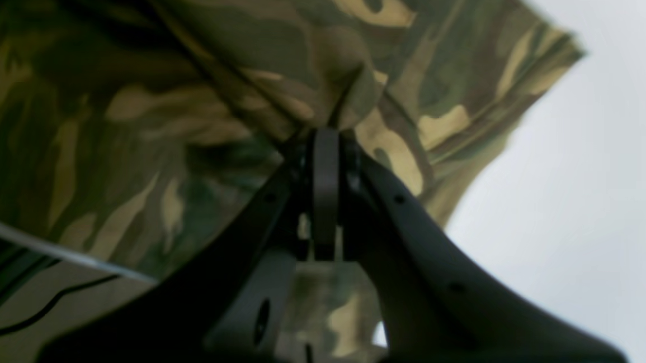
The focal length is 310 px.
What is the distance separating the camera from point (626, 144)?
0.208 meters

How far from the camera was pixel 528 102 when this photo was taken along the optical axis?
0.182 meters

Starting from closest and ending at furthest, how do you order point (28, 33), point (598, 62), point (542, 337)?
point (542, 337)
point (28, 33)
point (598, 62)

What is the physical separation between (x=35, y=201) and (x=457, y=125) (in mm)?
228

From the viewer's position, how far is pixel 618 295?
251 mm

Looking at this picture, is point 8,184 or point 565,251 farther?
point 565,251

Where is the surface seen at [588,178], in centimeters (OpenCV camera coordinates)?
(18.9, -0.2, 21.0)

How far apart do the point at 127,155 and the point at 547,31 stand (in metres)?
0.243

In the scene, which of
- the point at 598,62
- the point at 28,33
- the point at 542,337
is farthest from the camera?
the point at 598,62

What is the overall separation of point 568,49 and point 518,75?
0.040 meters

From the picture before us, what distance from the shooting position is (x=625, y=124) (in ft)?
0.666

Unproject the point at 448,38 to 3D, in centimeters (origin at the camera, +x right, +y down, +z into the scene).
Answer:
(7.0, -8.0, 16.7)

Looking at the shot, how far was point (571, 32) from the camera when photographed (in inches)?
6.96

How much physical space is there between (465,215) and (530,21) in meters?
0.123

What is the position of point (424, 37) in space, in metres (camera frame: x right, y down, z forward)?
(0.055, -0.079, 0.164)

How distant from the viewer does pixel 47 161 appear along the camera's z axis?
0.157 metres

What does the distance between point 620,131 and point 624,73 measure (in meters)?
0.039

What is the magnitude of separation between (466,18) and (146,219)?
0.204 metres

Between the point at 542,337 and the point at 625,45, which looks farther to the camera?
the point at 625,45

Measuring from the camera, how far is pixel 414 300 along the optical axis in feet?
0.208

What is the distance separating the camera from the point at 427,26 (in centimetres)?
16.3

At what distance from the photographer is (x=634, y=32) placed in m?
0.185

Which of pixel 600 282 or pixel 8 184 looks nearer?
pixel 8 184
